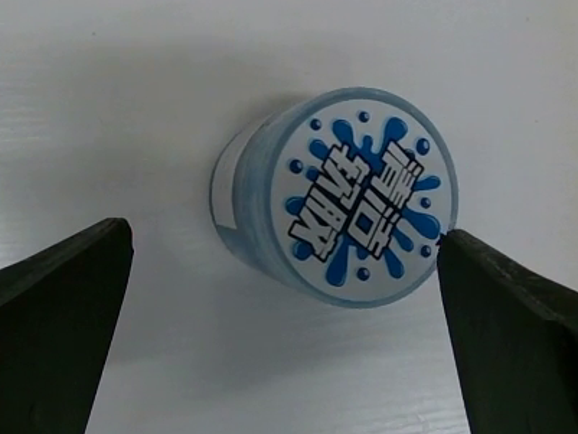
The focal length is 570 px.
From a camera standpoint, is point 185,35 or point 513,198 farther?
point 513,198

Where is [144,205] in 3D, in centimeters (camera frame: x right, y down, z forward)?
(-5.3, -0.5, 21.0)

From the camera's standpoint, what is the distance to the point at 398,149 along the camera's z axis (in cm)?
17.8

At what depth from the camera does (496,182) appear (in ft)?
0.84

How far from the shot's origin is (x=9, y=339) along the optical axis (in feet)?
0.31

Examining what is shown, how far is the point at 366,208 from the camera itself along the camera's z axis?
0.576ft

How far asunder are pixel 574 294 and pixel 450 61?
17.3 centimetres

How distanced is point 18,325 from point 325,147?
0.328 ft

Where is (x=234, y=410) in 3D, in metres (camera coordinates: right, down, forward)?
(-0.021, 0.074, 0.224)

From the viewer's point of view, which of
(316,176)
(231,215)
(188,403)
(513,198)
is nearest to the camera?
(316,176)

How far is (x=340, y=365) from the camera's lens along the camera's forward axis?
9.33 inches

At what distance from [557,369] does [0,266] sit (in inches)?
7.07

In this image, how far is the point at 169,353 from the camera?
215 mm

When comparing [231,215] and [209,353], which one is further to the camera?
[209,353]

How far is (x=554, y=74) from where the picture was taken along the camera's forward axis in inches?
10.40

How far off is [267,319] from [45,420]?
124mm

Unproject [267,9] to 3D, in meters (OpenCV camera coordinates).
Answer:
(-0.009, -0.082, 0.219)

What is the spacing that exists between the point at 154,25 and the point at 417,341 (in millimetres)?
168

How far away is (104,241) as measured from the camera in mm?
133

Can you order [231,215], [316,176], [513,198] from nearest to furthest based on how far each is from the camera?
[316,176], [231,215], [513,198]

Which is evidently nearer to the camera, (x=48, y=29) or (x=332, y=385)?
(x=48, y=29)

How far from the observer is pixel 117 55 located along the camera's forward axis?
204mm

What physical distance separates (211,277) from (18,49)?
106 millimetres
